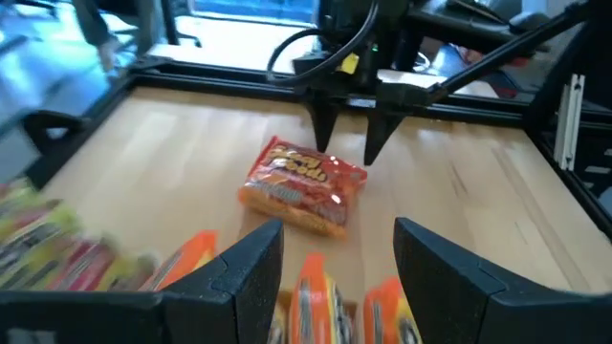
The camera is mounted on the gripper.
Q: Going from the top of the image toward the bottom, which do you get to later: the red Maruchan packet seen at (x=302, y=184) or the orange Maruchan packet seen at (x=319, y=319)? Answer in JSON.
A: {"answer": "the orange Maruchan packet"}
Q: Someone says the red Maruchan packet seen at (x=302, y=184) is farther from the camera than the orange Maruchan packet seen at (x=319, y=319). Are they right? Answer in JSON.
A: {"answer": "yes"}
Q: Which is nearer to bumping into the top border of the picture: the orange Maruchan packet seen at (x=319, y=319) or the red Maruchan packet seen at (x=302, y=184)? Answer in JSON.
A: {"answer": "the red Maruchan packet"}
